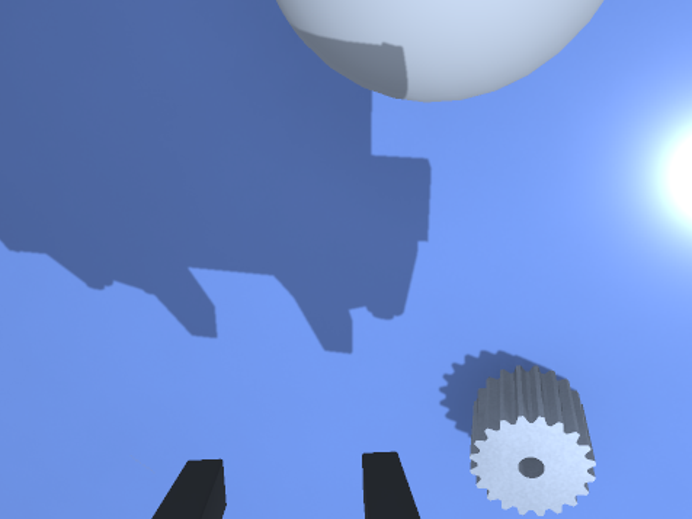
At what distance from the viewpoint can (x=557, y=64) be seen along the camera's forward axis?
0.402 feet

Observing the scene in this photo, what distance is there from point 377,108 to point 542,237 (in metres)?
0.046

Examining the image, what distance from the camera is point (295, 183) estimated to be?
0.143 metres

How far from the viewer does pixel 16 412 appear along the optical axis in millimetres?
190

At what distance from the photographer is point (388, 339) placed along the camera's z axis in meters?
0.151

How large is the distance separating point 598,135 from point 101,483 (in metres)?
0.175

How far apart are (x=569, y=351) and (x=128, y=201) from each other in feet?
0.374

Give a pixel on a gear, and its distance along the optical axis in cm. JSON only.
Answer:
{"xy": [534, 429], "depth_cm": 12.6}

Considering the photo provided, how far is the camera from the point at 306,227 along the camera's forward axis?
0.481ft

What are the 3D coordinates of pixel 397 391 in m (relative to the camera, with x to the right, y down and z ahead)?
(0.013, 0.034, 0.156)

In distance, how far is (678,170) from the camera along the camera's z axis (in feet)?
0.405

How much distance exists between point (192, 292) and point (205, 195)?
1.07 inches

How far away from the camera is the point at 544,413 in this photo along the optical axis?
0.417 ft

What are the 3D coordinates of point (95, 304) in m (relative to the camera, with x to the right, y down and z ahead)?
(-0.070, 0.013, 0.169)

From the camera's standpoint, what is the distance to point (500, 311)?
0.466 ft
